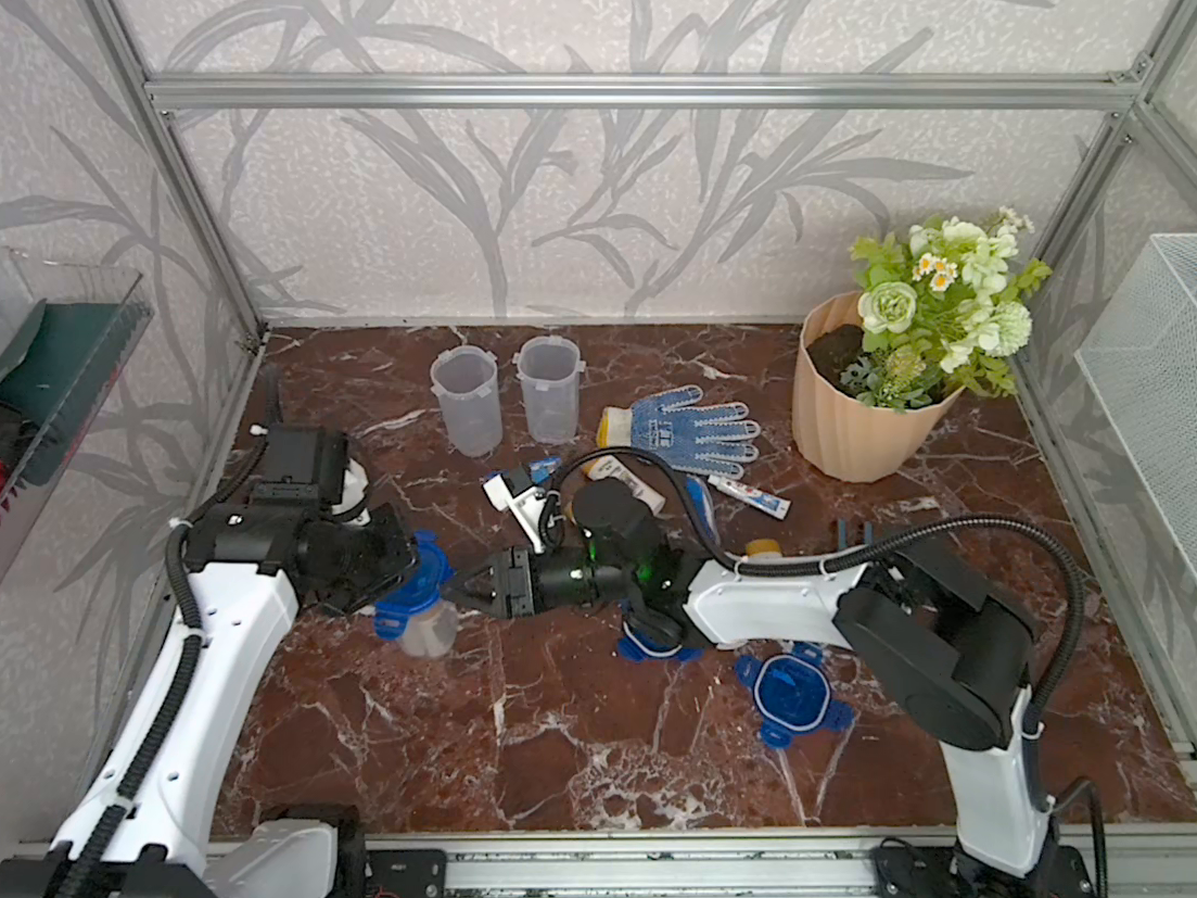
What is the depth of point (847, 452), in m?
0.983
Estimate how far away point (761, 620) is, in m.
0.628
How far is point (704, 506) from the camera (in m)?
1.013
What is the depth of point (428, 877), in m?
0.756
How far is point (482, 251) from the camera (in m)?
1.177
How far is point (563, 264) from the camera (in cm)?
119.4
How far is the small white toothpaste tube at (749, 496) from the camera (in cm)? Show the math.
Real span ≈ 11.4 cm
Edges: (707, 481), (791, 512)
Span in pixels = sqrt((791 - 707)^2 + (512 - 481)^2) = 90 px
Focal length ≈ 800 px
Depth = focal length * real span / span in pixels = 800 * 11.4 / 90 = 101.3 cm
